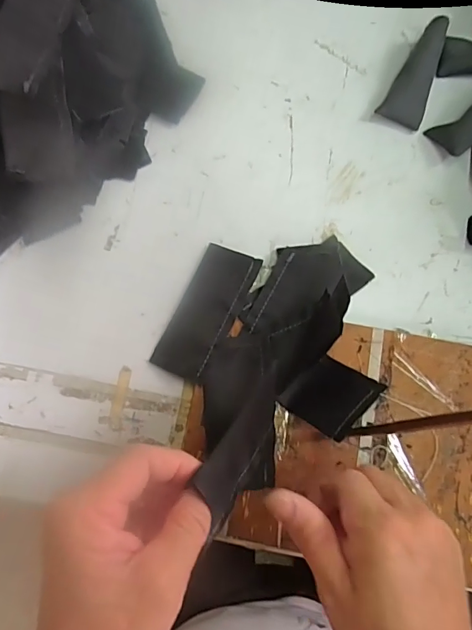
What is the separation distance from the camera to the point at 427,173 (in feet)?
1.341

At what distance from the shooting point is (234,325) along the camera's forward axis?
1.172 ft

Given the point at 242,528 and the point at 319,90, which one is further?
the point at 319,90

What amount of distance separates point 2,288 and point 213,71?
0.952ft

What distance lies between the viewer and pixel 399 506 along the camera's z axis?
0.692ft

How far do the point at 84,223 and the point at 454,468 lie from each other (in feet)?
1.203

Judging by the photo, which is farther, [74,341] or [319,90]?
[319,90]

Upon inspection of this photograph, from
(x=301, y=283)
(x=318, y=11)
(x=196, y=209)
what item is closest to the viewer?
(x=301, y=283)

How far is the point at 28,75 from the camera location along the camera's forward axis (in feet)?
1.158

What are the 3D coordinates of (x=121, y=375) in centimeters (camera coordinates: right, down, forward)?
(-9.5, 5.0, 36.1)

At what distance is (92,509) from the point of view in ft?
0.577

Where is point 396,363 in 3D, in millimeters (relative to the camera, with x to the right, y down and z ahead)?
(130, 39, 352)

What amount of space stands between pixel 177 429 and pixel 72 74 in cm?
30.9

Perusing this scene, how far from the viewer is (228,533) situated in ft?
1.063

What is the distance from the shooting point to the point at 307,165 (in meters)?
0.410

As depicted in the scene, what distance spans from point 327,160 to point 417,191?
3.45 inches

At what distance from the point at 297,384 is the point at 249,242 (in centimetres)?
13.5

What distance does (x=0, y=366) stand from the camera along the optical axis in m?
0.365

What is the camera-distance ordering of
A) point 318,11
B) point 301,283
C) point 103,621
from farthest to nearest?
point 318,11 → point 301,283 → point 103,621

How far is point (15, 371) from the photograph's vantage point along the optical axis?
0.364 m

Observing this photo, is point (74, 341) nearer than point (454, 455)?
No

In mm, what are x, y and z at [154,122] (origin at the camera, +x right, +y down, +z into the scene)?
(-78, -185, 419)

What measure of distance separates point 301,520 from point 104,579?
0.095 m
